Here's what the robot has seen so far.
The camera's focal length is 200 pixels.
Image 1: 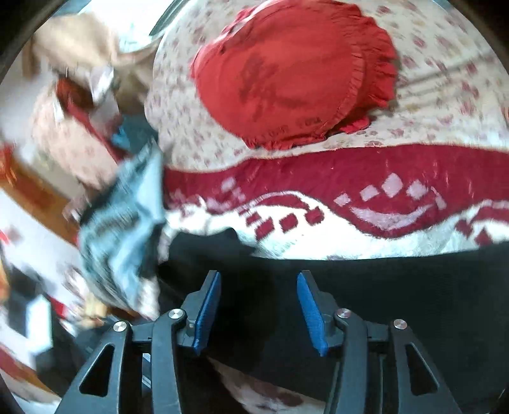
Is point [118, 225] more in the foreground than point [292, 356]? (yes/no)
no
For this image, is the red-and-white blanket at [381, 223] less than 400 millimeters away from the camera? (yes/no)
yes
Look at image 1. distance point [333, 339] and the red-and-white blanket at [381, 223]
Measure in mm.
133 millimeters
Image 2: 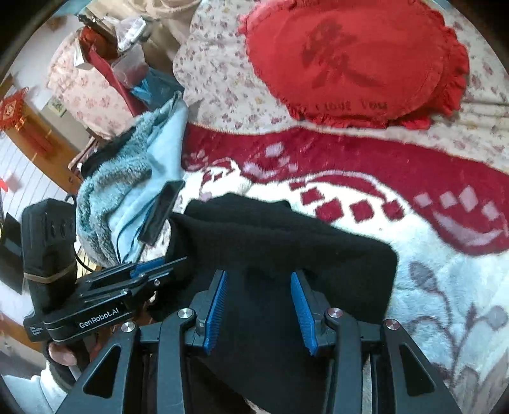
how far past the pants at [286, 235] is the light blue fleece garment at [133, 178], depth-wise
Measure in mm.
275 millimeters
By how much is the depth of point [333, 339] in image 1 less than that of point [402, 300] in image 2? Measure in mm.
44 millimeters
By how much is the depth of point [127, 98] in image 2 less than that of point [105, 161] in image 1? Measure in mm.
441 millimeters
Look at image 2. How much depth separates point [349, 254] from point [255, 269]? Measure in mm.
28 millimeters
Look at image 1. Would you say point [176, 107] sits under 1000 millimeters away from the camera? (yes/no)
yes
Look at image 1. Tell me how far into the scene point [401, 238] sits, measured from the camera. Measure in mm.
135 millimeters
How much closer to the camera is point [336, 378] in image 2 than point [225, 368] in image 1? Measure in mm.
146 millimeters
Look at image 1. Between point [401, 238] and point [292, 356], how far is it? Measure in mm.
135 millimeters
